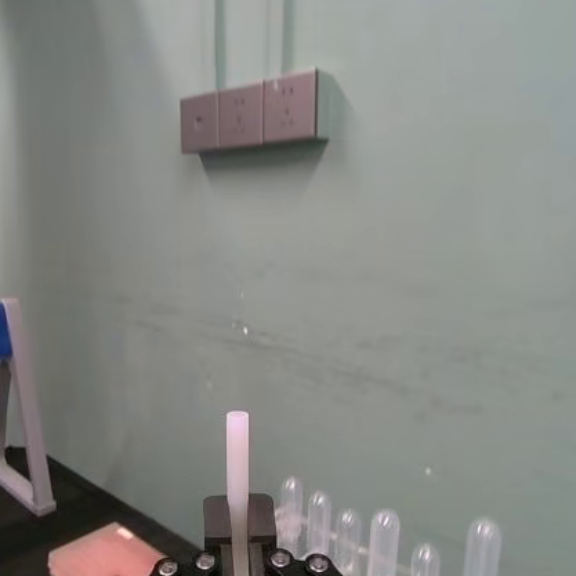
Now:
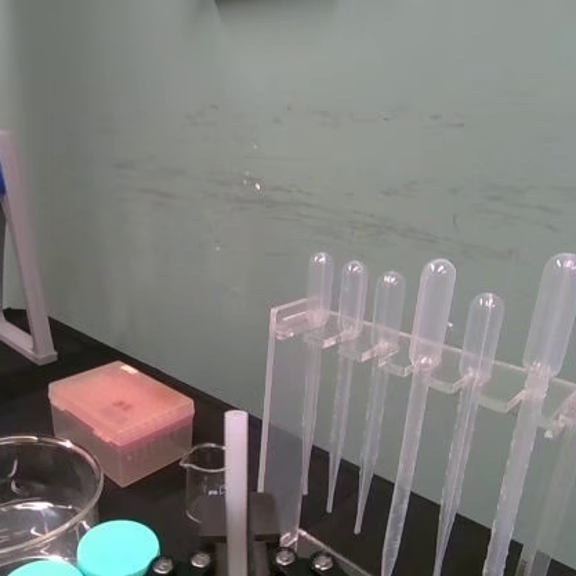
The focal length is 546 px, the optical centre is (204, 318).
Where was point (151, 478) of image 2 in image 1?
out of view
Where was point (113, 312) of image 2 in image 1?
[110, 436]
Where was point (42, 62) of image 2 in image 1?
[46, 203]
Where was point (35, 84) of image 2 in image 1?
[39, 221]
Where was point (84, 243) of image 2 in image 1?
[83, 368]
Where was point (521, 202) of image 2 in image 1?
[482, 363]
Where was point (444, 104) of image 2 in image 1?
[407, 273]
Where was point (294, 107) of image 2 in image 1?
[276, 263]
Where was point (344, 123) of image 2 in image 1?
[321, 282]
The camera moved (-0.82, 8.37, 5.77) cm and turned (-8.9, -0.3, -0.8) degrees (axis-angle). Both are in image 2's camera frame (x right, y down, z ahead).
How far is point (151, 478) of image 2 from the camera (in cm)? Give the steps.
Match in image 1: out of view, so can't triangulate
Depth by eye ≈ 46.7 cm
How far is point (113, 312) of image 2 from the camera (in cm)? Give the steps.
Match in image 1: (110, 436)
Lens distortion: small
Corrected for the turn = (110, 436) rotated by (8.9, 0.3, 0.8) degrees = (114, 348)
Shift in y = 348 - 312 = 36 px
Pixels from centre = 348 - 318 = 30 px
Depth = (focal length * move down - pixels from centre * move ahead) / shift = (546 * 8.37 - 30 * 5.77) / 36 = (4570.02 - 173.1) / 36 = 4396.92 / 36 = 122.1 cm
